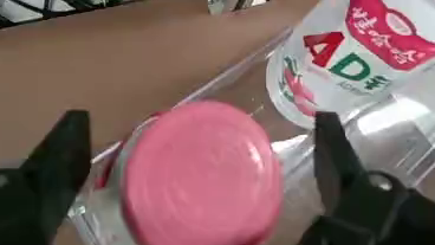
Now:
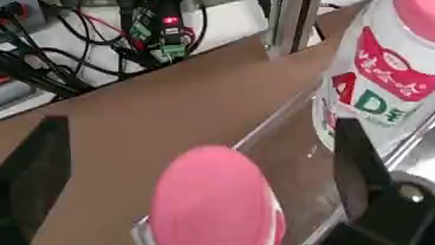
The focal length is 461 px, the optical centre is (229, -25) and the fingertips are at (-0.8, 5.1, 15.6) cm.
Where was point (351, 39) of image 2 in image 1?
out of view
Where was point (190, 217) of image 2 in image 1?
[182, 187]
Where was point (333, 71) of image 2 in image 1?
[307, 30]
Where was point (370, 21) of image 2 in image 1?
out of view
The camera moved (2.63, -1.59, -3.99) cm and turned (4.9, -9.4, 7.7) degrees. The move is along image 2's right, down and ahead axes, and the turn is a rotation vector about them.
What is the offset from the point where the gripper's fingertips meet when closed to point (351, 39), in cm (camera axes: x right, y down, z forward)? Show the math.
Same point in image 1: out of view, so can't triangulate
Depth ~ 25.4 cm
Right of the camera = (x - centre x) * depth / focal length = (351 - 229) * 25.4 / 461 = 6.7 cm
Down from the camera = (y - centre y) * depth / focal length = (39 - (-25)) * 25.4 / 461 = 3.5 cm
From the fingertips = (right, down, depth) - fingertips = (6.7, 3.5, 25.4) - (-0.8, 5.1, 15.6) = (7.5, -1.6, 9.8) cm
If I closed now, would that point be between the fingertips? no
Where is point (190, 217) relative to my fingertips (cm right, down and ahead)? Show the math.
Same point in image 1: (182, 187)
Lens distortion: small
Without the rotation = (182, 187) rotated by (-4.9, 9.4, -7.7) degrees = (290, 237)
Parallax in x = 290 - 190 = 100 px
Pixels from centre = 290 - 229 = 61 px
Depth = (focal length * move right - pixels from centre * move ahead) / parallax = (461 * 2.63 - 61 * (-3.99)) / 100 = (1212.43 - (-243.39)) / 100 = 1455.82 / 100 = 14.6 cm
Right of the camera = (x - centre x) * depth / focal length = (190 - 229) * 14.6 / 461 = -1.2 cm
Down from the camera = (y - centre y) * depth / focal length = (217 - (-25)) * 14.6 / 461 = 7.7 cm
From the fingertips = (right, down, depth) - fingertips = (-1.2, 7.7, 14.6) - (-0.8, 5.1, 15.6) = (-0.4, 2.6, -1.0) cm
If I closed now, would that point be between the fingertips? no
